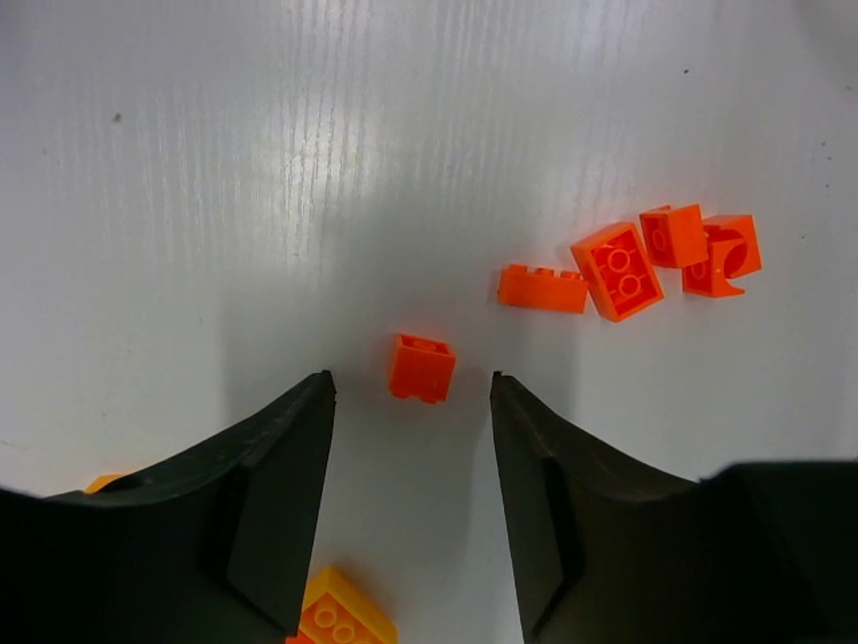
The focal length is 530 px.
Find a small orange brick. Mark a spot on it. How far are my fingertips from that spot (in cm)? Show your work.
Where the fingertips would meet: pixel (410, 388), depth ~ 14.9 cm
Small orange brick: pixel (422, 368), depth ~ 14.3 cm
Ahead = object depth - fingertip depth = 14.3 - 14.9 = -0.6 cm
Right of the fingertips ~ 0.4 cm
Down from the fingertips ~ -0.6 cm
Total distance = sqrt(ahead**2 + right**2 + down**2) = sqrt((-0.6)**2 + 0.4**2 + (-0.6)**2) = 0.9 cm
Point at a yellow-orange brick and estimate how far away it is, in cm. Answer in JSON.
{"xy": [342, 611], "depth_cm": 16.0}
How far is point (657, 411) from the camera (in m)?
0.166
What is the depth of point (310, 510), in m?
0.125
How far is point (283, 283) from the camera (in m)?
0.146
